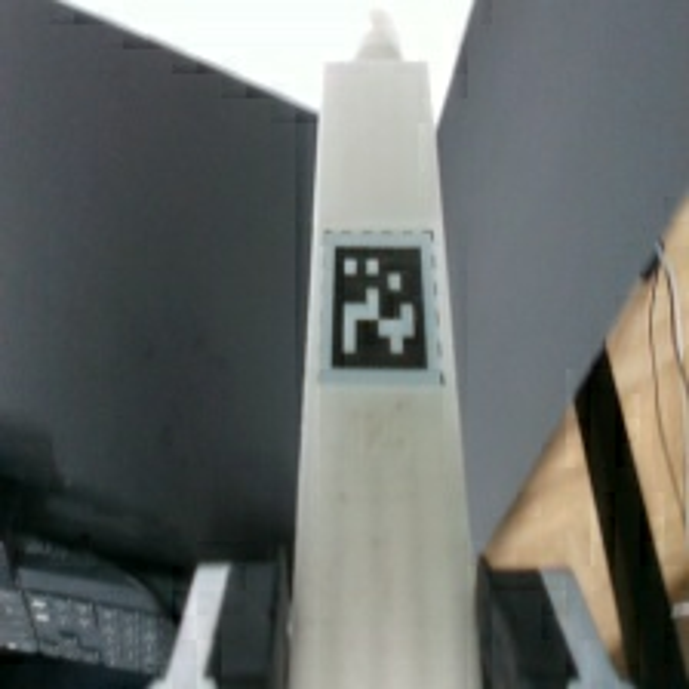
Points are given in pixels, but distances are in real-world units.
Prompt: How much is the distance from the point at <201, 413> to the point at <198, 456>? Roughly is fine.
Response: 0.03 metres

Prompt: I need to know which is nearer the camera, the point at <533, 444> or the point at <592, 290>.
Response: the point at <592, 290>

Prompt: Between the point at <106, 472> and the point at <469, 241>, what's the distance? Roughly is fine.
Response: 0.30 metres

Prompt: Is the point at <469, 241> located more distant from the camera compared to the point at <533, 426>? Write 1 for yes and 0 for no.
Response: 0

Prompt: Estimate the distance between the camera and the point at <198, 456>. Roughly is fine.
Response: 0.38 metres

